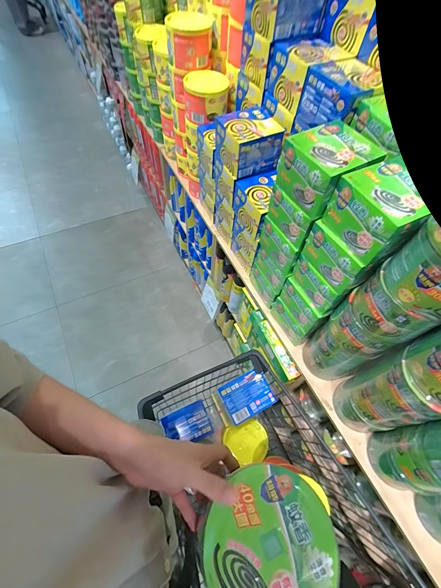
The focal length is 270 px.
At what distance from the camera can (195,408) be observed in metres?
0.841

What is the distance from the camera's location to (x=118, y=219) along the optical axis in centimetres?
222.8

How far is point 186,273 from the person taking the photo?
1.917 m

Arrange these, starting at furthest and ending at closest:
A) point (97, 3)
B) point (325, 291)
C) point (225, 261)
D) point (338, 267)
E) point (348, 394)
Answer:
point (97, 3) → point (225, 261) → point (348, 394) → point (325, 291) → point (338, 267)

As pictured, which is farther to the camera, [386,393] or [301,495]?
[386,393]

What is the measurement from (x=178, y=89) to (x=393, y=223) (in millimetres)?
881

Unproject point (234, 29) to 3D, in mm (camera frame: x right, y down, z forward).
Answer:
(41, -762, 779)

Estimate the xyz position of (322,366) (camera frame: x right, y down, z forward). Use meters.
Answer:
(0.291, 0.208, 0.776)

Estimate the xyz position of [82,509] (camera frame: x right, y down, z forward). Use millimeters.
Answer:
(-122, 191, 240)

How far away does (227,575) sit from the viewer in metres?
0.252

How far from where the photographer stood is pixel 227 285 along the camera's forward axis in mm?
1138

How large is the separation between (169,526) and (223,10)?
1226mm

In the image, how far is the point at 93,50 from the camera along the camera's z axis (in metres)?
1.929

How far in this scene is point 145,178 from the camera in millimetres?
2029

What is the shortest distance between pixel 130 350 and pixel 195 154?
118.0 centimetres

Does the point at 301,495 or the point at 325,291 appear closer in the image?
the point at 301,495

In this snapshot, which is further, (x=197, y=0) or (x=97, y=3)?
(x=97, y=3)

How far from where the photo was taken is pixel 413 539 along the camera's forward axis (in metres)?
0.618

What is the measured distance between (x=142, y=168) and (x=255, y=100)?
141.4 centimetres

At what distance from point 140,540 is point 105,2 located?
201.5 centimetres

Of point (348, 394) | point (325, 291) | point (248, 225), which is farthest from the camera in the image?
point (248, 225)

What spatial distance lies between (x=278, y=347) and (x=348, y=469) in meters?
0.466

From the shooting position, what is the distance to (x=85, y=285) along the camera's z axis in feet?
6.043
